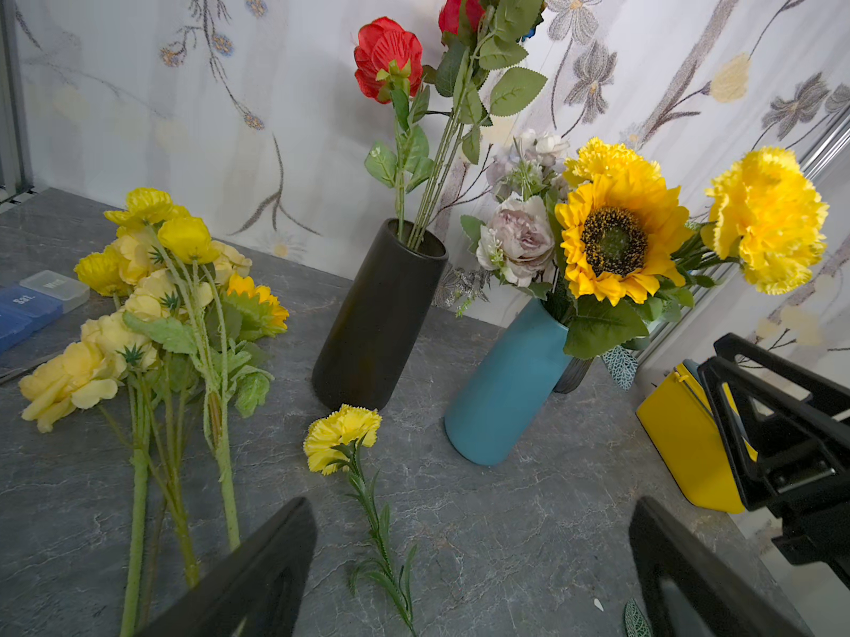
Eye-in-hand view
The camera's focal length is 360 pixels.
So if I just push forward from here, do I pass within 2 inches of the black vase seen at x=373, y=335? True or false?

False

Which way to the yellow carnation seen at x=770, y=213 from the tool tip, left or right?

Right

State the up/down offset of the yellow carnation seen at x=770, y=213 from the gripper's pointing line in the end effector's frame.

2 inches up

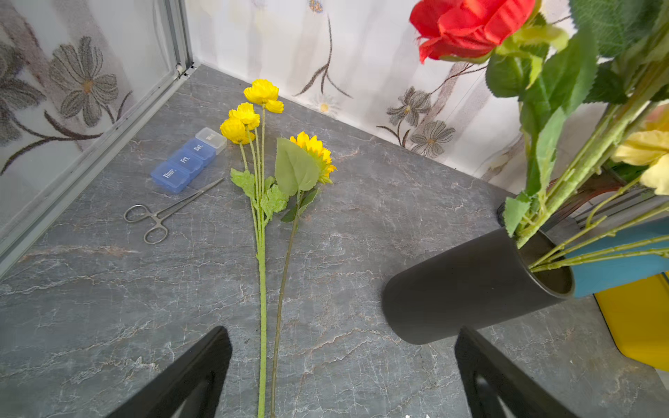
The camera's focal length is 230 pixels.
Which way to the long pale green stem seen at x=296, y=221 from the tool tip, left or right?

Left

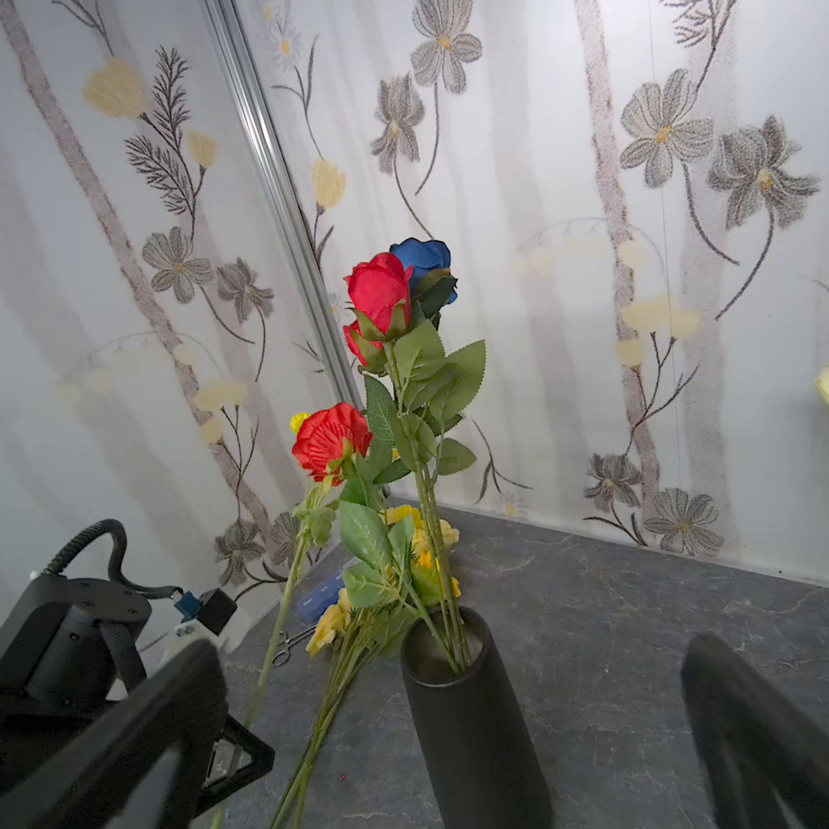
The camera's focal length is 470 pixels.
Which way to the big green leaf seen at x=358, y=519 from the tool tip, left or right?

Left

